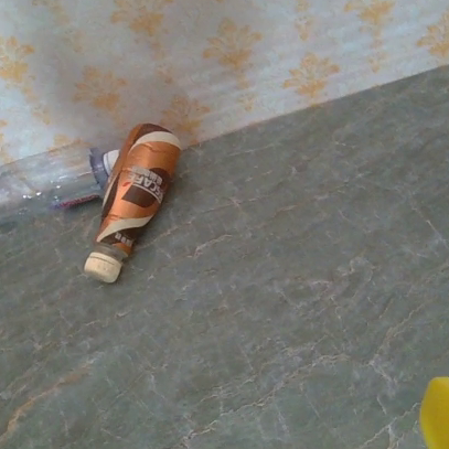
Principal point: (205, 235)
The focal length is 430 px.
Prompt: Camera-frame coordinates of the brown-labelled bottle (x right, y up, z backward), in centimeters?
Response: -6.3, 5.8, -41.9

